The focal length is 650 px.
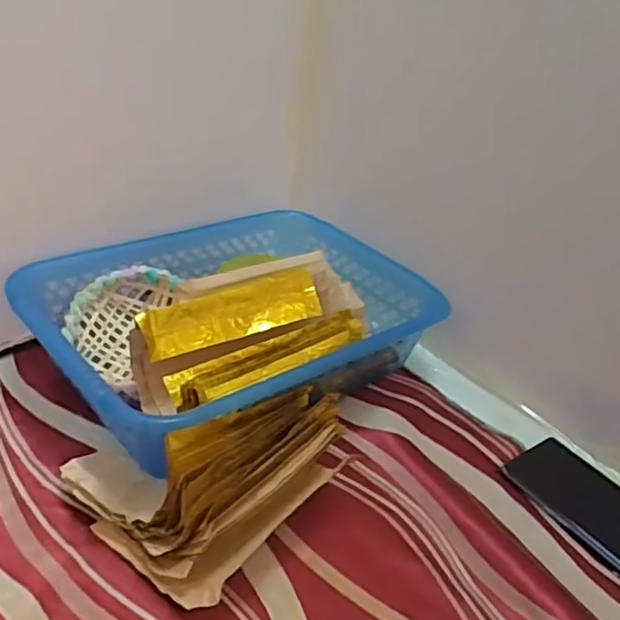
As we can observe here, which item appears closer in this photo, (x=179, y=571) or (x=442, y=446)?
(x=179, y=571)

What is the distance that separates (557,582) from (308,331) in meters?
0.249

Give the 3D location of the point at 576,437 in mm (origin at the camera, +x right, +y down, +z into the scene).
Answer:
(234, 112, 568)

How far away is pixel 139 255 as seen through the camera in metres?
0.605

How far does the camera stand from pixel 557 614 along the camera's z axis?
41.3 cm

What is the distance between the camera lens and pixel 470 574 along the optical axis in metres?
0.441

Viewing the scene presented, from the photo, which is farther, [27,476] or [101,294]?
[101,294]

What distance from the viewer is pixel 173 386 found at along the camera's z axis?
464 millimetres

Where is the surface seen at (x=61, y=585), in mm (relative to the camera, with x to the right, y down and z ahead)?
(-155, 172, 403)

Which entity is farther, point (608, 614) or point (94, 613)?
point (608, 614)

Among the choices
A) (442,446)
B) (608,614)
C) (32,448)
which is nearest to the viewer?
(608,614)

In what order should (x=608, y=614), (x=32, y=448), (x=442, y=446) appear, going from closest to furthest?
(x=608, y=614), (x=32, y=448), (x=442, y=446)

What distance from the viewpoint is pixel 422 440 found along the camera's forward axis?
21.54 inches

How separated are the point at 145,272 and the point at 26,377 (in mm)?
135

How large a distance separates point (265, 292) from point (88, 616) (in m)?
0.264

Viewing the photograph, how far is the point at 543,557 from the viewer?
46.2cm

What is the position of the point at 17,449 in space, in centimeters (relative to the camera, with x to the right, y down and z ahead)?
(-22.1, 10.5, 49.1)

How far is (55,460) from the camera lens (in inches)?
19.12

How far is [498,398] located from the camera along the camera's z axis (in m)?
0.621

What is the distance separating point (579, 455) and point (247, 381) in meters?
0.298

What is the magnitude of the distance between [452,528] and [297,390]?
5.99 inches

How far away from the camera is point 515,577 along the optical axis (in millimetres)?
435

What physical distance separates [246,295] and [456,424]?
22.1 cm
